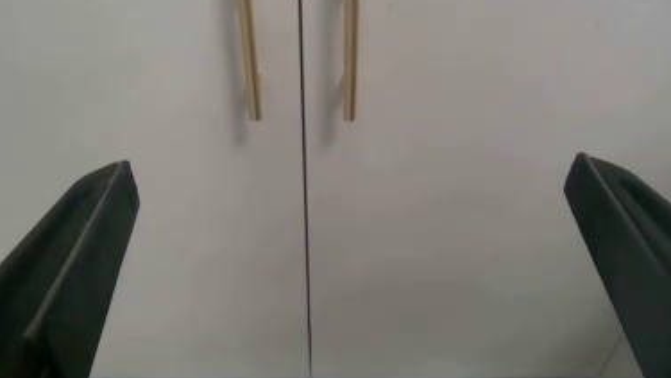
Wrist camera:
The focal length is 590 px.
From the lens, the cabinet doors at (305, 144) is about 515 millimeters away.
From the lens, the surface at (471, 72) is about 479 millimeters away.
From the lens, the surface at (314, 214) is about 570 millimeters away.
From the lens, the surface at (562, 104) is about 506 millimeters away.
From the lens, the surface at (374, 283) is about 647 millimeters away.
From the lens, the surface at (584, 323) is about 727 millimeters away.
